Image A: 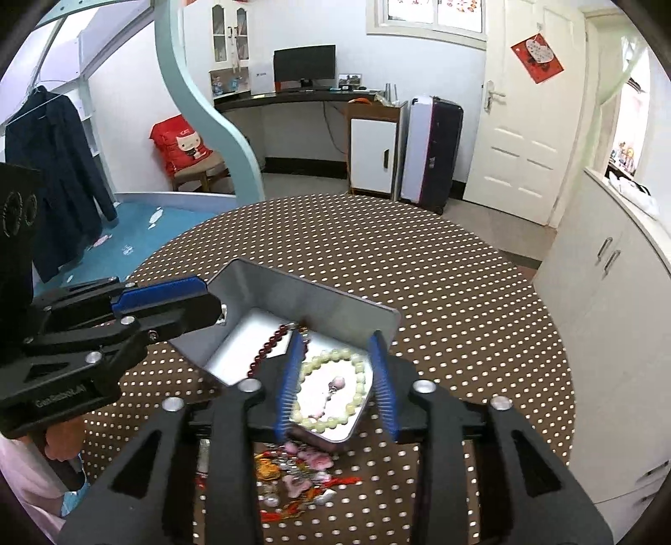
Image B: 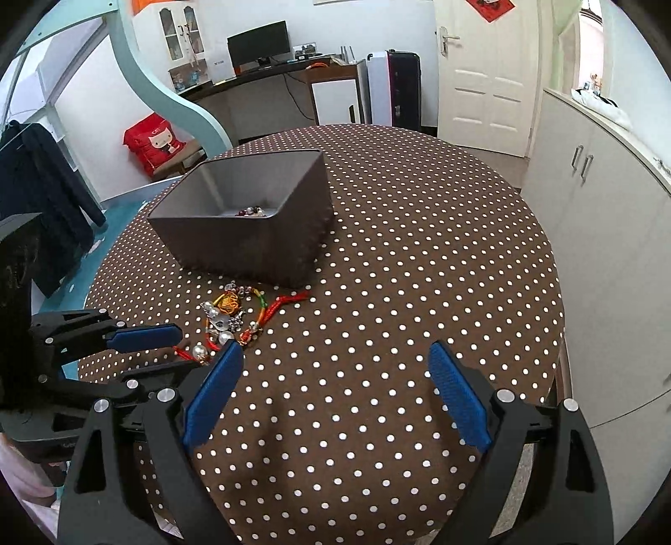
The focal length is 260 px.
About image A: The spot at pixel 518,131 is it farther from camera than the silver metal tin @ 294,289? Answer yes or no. yes
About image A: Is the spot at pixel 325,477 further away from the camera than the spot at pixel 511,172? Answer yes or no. no
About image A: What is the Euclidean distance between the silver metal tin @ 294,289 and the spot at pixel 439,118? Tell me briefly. roughly 1.54 m
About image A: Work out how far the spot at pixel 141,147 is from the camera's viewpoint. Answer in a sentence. The spot at pixel 141,147 sits about 1.19 m away.
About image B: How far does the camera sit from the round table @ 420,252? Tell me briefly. Around 0.20 m.
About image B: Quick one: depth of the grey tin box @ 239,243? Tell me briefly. Around 0.17 m.
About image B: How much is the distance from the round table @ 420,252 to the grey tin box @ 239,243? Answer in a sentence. I get 0.14 m.
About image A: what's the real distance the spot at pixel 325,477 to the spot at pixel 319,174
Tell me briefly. About 2.35 m.
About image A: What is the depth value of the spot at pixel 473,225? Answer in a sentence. The camera is 1.65 m from the spot at pixel 473,225.
